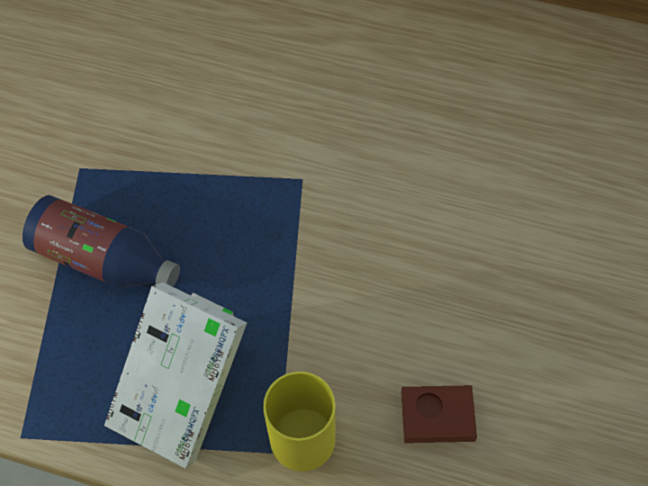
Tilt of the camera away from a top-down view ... 28°
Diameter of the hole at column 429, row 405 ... 2.8 cm
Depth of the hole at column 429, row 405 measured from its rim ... 0.7 cm
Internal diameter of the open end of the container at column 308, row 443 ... 6.3 cm
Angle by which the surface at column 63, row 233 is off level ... 23°
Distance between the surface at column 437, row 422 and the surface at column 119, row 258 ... 37.6 cm
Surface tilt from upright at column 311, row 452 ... 0°
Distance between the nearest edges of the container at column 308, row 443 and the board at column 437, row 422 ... 7.1 cm
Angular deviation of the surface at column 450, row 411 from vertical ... 90°
